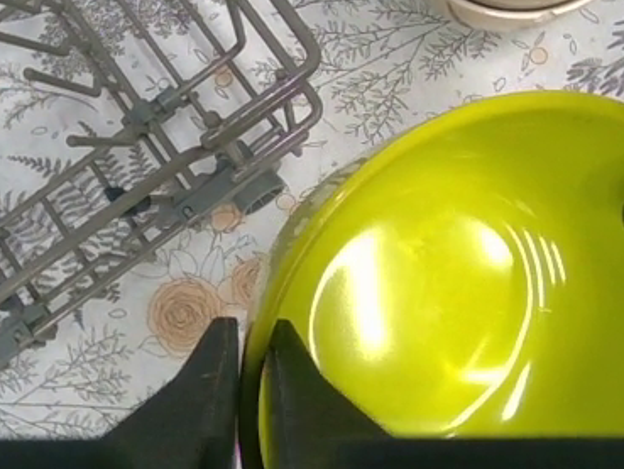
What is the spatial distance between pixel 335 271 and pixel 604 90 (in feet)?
0.89

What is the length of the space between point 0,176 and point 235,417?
0.34m

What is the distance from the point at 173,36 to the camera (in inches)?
15.49

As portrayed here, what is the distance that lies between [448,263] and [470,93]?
8.92 inches

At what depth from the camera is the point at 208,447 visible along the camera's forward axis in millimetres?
80

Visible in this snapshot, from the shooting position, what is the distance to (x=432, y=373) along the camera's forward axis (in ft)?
0.61

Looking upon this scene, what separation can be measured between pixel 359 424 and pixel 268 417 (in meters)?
0.01

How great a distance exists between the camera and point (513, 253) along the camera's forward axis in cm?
18.5

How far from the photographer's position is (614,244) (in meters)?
0.17

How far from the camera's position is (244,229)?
1.255 ft

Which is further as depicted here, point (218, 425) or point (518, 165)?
point (518, 165)

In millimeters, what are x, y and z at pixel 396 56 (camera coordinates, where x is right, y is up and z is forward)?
(44, 95, 391)

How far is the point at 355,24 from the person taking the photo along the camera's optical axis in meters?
0.39

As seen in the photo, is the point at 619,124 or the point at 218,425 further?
the point at 619,124

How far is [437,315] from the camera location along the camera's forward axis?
18.5 centimetres

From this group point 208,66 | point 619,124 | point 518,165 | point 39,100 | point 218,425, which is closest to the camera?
point 218,425

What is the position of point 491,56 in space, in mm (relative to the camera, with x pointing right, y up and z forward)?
(94, 94, 391)

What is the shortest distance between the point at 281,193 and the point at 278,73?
6.6cm

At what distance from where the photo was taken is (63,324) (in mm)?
377

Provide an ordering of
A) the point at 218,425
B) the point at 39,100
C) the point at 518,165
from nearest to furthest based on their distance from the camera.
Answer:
the point at 218,425 < the point at 518,165 < the point at 39,100

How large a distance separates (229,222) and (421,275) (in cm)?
21.3

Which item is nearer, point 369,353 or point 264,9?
point 369,353

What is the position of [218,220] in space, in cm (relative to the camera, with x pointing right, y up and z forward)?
(-5.0, 0.7, 38.3)
